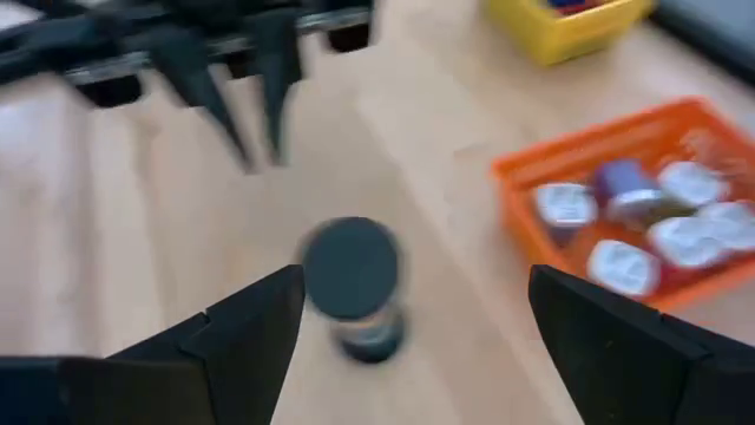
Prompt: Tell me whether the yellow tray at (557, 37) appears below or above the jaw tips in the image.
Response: Above

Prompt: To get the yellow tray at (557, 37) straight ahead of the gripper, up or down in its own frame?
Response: Up

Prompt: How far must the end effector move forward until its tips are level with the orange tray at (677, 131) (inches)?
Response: 6.6 in

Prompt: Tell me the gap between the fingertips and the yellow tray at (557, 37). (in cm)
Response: 30.6 cm

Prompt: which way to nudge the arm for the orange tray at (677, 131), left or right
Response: Right

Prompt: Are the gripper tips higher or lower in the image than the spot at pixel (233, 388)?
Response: Higher

